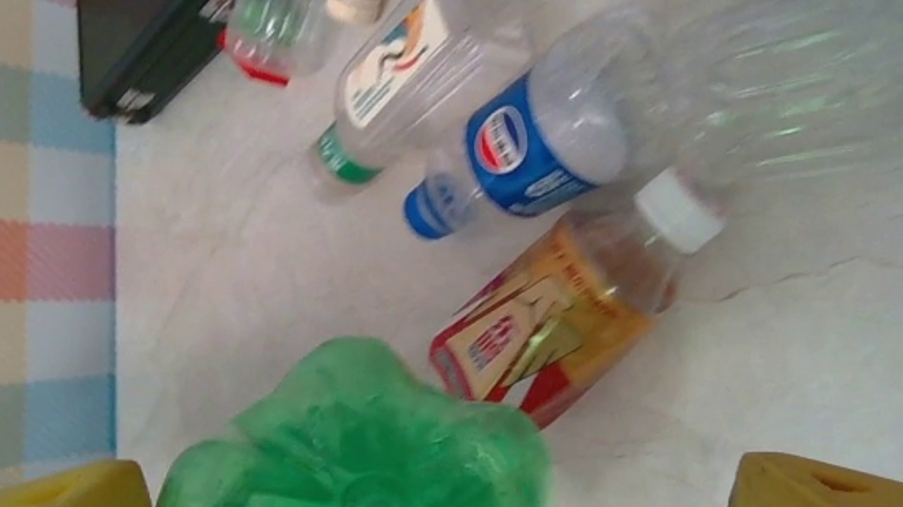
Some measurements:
(1) I'm trying to figure out which is farther from the gripper's fingertips, the red-and-gold labelled bottle at (569, 315) or the Pepsi bottle at (527, 153). Which is it?
Solution: Pepsi bottle
(2) To put the small white-labelled bottle at (403, 78) where the red-and-gold labelled bottle at (569, 315) is, should it go right or left in the photo?
Solution: right
(3) As seen in the frame, should the red-and-gold labelled bottle at (569, 315) be carried up or down to reach the small white-labelled bottle at (403, 78)?
Solution: up
